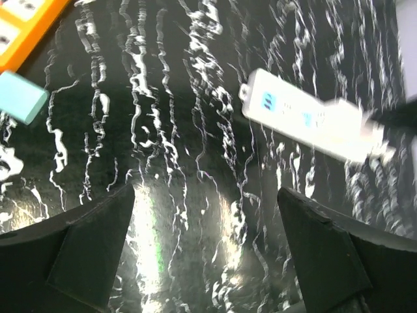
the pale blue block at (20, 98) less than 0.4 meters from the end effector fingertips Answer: Yes.
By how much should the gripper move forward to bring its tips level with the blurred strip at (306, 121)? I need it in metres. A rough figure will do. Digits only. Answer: 0.27
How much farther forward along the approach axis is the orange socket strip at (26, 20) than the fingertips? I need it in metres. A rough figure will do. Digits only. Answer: 0.22
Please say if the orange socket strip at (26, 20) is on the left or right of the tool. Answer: left
